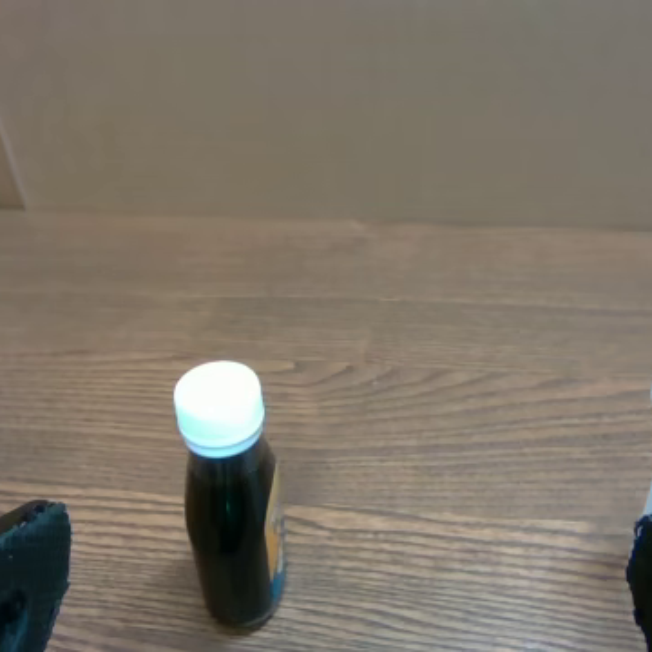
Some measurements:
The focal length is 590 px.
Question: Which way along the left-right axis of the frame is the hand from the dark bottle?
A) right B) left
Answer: A

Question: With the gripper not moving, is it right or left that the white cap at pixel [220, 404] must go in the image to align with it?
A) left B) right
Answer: B

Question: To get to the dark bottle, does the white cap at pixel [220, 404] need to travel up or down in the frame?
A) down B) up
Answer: A

